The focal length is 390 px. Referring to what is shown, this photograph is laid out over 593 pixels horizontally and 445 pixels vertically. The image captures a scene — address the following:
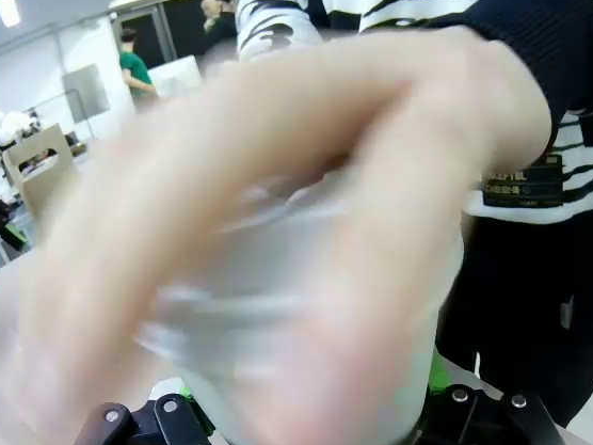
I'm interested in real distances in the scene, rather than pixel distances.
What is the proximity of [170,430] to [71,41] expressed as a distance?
665.1 cm

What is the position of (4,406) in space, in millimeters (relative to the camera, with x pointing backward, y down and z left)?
(-293, 190, 310)

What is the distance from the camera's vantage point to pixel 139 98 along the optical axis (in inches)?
160.62

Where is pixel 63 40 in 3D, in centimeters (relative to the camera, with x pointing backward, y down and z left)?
(-483.4, -290.8, 361.8)

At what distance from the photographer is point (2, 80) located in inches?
172.22

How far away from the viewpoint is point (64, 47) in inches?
192.13

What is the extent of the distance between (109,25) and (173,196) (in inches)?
266.61

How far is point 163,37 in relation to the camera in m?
5.831

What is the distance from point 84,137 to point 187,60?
7.222ft

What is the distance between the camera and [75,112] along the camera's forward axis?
5.264 m

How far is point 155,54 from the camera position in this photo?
580.9 centimetres

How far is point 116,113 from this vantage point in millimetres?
5701

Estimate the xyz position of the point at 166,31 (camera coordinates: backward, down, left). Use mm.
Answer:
(-5837, -3283, 2190)

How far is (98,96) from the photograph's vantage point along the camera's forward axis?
17.835ft

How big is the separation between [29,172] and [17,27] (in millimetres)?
5890

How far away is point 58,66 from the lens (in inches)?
192.85

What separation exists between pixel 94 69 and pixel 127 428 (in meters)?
6.582

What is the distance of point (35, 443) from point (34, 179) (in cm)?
33.7
